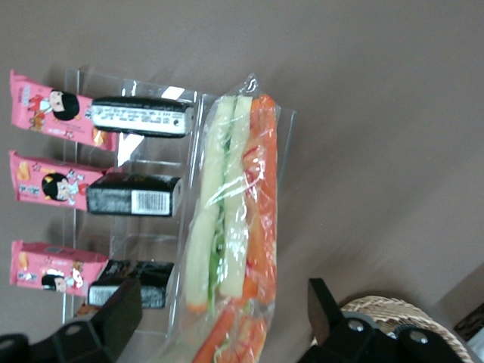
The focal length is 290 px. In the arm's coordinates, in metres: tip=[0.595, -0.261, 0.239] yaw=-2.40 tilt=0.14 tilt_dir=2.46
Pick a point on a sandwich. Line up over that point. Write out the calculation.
Sandwich: pixel (231, 234)
Going straight down, the gripper lands at: (228, 259)
Gap right in the image ≈ 0.001 m
Gap up in the image ≈ 0.015 m
Image right, in the arm's axes = (cos(yaw), sin(yaw)) = (cos(-2.40), sin(-2.40)) = (-0.737, -0.675)
Image up, in the arm's axes = (-sin(yaw), cos(yaw)) = (0.675, -0.737)
Move = gap right × image right + gap up × image up = 0.001 × (-0.737, -0.675) + 0.015 × (0.675, -0.737) = (0.009, -0.012) m
Goal = tip + move = (0.595, -0.261) + (0.009, -0.012) = (0.604, -0.273) m
Distance to move = √(0.009² + (-0.012)²) = 0.015 m
Lined up before the move (within 0.02 m)? 0.015 < 0.02, so yes
